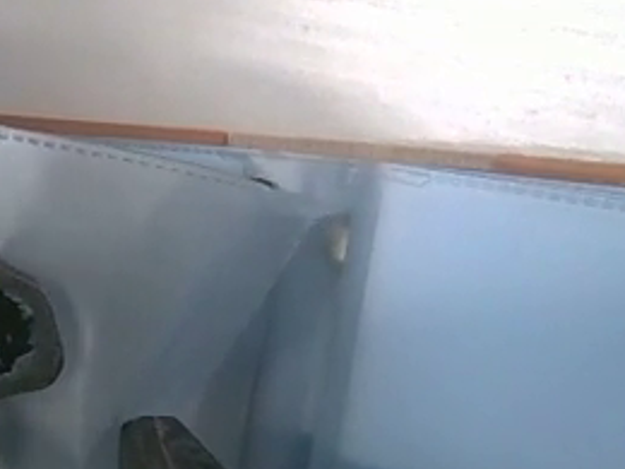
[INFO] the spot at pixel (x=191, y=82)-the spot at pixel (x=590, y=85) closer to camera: The spot at pixel (x=590, y=85)
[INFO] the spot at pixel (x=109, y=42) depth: 0.187 m
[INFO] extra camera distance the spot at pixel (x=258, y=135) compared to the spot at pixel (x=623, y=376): 0.027 m
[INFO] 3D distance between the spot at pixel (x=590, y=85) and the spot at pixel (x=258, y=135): 0.050 m
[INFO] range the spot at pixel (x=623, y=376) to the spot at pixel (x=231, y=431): 0.056 m
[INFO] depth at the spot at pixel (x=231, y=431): 0.162 m
